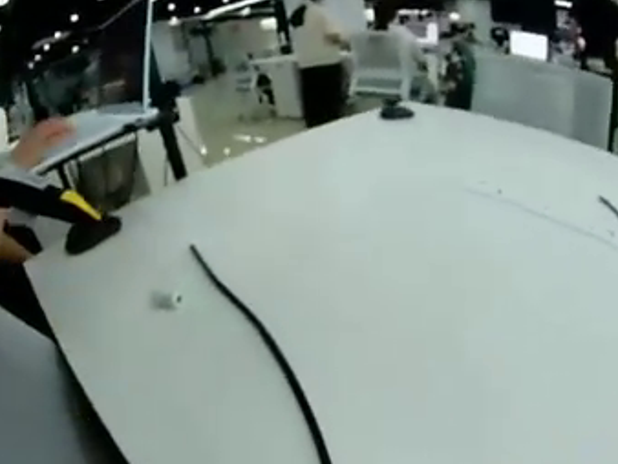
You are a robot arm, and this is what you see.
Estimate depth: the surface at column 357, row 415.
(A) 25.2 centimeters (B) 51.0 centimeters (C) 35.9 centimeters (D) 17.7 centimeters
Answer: A
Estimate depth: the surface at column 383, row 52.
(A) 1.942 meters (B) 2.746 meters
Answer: B
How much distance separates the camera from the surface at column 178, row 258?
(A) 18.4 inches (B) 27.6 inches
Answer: A
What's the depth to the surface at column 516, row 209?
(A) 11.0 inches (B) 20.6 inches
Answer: B
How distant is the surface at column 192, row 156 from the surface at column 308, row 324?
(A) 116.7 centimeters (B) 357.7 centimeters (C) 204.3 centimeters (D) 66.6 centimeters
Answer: C
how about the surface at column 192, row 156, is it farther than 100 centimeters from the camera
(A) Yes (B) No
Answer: A
